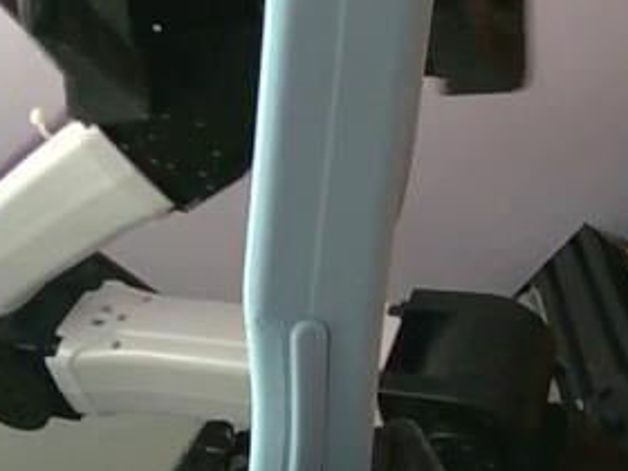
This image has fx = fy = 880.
(1) What's the distance to the point at (155,312) from the camera position?
Solution: 47.3 centimeters.
(2) Find the distance between the point at (599,54) and the camera.
Solution: 66.7 centimeters.
(3) Tell me the depth offset from the point at (137,144) to the point at (1,366).
Solution: 12.7 centimeters.
(4) Can you tell me which is farther away, the point at (310,162) or the point at (223,368)?
Solution: The point at (223,368).
(5) So how far away from us is the point at (72,135) in this picture?
Solution: 37.0 centimeters.
